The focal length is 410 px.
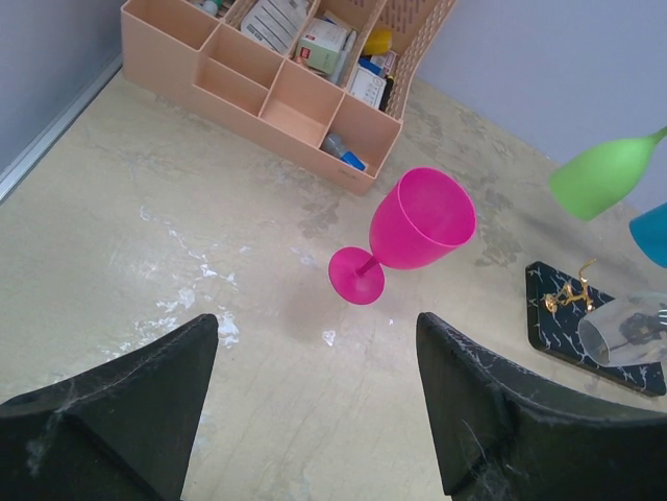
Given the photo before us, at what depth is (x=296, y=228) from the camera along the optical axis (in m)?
0.489

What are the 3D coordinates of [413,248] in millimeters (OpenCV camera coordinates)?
(66, -5, 357)

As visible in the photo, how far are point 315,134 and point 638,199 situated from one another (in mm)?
746

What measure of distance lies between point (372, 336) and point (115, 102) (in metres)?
0.399

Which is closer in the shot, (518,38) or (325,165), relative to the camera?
(325,165)

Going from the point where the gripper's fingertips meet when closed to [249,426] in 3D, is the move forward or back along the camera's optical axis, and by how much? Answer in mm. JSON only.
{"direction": "forward", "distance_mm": 228}

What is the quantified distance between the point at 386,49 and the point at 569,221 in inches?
17.79

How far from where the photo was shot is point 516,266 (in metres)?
0.626

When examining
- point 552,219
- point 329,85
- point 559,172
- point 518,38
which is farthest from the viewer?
point 552,219

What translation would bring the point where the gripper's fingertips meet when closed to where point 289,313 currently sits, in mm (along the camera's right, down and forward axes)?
(-45, 39, 291)

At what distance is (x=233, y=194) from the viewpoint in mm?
473

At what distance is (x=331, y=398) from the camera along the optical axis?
0.420m

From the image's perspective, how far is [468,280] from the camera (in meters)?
0.572

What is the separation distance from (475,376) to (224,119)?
48.0cm

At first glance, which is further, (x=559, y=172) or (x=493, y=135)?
(x=493, y=135)

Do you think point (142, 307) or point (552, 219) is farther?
point (552, 219)

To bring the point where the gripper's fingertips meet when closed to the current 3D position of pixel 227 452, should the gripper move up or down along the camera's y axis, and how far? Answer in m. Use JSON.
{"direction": "down", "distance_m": 0.152}

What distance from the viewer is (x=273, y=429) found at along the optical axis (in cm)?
38.4

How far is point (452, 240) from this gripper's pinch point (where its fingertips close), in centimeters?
26.3

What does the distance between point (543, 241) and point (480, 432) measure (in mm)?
680

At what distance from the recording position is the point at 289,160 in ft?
1.728

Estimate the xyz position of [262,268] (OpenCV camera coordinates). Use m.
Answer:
(-0.085, 0.016, 0.448)

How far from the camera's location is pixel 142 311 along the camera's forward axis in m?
0.379

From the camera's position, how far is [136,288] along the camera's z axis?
385 millimetres

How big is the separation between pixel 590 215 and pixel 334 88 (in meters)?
0.371

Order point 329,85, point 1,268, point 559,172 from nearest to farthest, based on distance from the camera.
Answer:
point 1,268, point 329,85, point 559,172

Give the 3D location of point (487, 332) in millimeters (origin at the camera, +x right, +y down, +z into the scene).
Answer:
(200, 105, 545)
